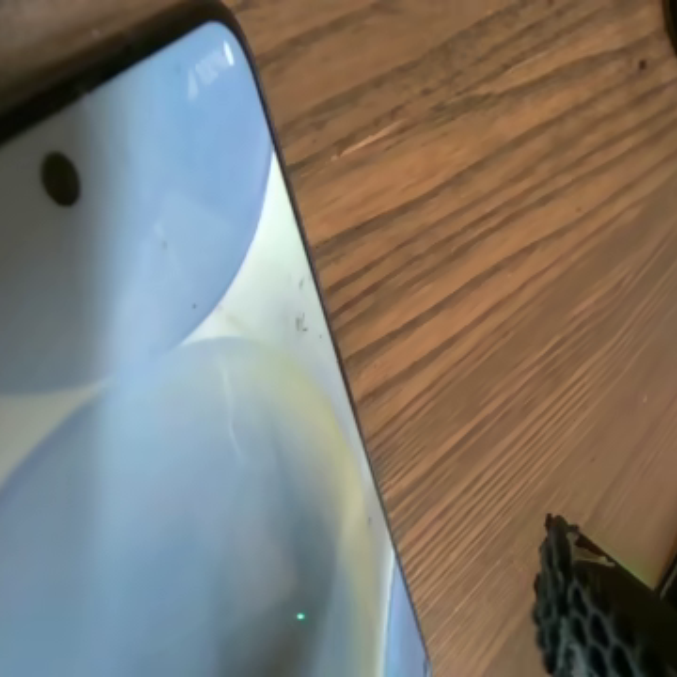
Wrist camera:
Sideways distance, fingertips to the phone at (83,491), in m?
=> 0.034 metres to the left
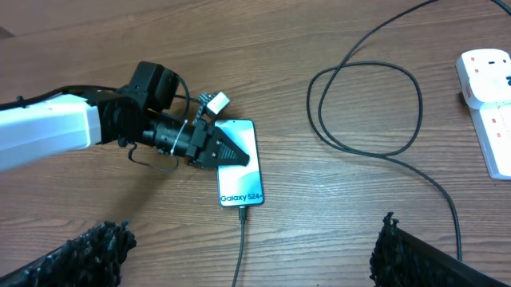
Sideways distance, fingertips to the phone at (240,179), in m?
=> 0.023 metres to the left
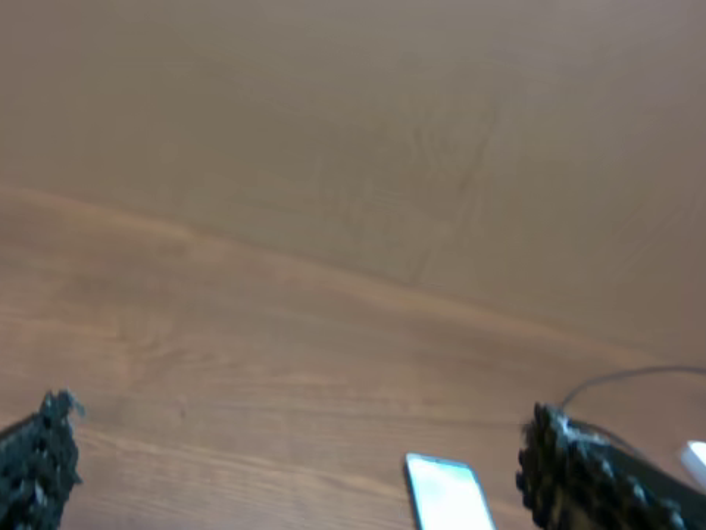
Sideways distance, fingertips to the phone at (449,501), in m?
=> 0.133 metres to the right
